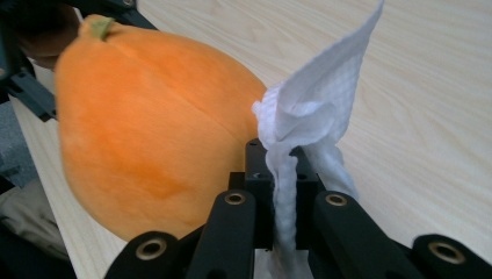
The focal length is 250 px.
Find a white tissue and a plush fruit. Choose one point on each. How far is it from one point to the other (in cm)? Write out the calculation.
White tissue: pixel (303, 111), depth ≈ 9.3 cm
Plush fruit: pixel (156, 95), depth ≈ 10.3 cm
Gap across the image ≈ 5.8 cm
Depth gap = 10.3 - 9.3 = 1.0 cm
Straight-line distance = √(gap across the image² + depth gap²) = √(5.8² + 1.0²) = 5.9 cm
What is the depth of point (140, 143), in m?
0.102
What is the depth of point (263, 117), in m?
0.097
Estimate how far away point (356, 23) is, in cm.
25.7
